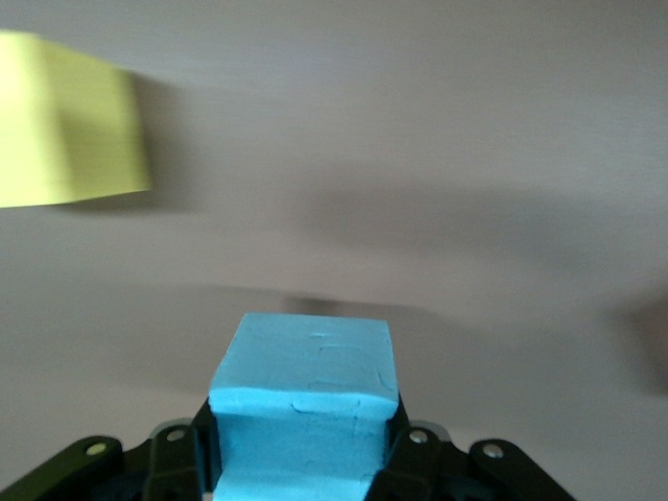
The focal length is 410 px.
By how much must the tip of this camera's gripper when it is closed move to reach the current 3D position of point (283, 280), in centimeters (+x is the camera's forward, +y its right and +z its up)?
(5.5, -1.8, 4.5)

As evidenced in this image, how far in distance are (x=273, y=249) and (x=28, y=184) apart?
0.353 ft

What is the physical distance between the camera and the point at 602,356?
0.222 meters

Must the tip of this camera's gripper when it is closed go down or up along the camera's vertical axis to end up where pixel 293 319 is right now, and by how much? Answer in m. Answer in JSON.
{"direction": "up", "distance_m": 0.029}

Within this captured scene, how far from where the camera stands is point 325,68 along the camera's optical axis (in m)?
0.192

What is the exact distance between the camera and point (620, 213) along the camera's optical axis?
0.203m

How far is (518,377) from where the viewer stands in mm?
227

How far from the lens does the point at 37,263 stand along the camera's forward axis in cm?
22.2

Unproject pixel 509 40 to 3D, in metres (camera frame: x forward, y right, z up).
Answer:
(0.186, 0.080, 0.098)

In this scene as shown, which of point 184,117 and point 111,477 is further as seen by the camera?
point 184,117

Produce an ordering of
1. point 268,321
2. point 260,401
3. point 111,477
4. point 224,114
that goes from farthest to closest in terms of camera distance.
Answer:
point 224,114 → point 268,321 → point 260,401 → point 111,477

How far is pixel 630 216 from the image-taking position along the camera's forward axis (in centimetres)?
20.3

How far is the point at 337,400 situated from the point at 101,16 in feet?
0.671

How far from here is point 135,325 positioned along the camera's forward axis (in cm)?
22.9

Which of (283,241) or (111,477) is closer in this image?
(111,477)

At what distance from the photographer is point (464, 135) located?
197 millimetres

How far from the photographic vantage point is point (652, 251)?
8.14 inches

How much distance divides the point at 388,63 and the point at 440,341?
0.482 ft

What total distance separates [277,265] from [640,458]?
0.789 feet

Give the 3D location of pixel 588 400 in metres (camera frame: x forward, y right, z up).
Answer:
(0.229, 0.144, -0.085)

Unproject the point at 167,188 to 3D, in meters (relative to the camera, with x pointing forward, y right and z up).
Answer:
(0.209, -0.088, 0.033)

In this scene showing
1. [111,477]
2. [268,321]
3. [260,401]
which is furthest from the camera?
[268,321]

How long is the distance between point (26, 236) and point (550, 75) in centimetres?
28.2

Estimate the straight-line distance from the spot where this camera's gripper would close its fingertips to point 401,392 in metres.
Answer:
0.086

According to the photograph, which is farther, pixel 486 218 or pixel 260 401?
pixel 486 218

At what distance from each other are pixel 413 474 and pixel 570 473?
0.680 ft

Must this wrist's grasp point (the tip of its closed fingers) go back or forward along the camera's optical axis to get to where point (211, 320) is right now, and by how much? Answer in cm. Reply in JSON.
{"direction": "forward", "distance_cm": 6.2}
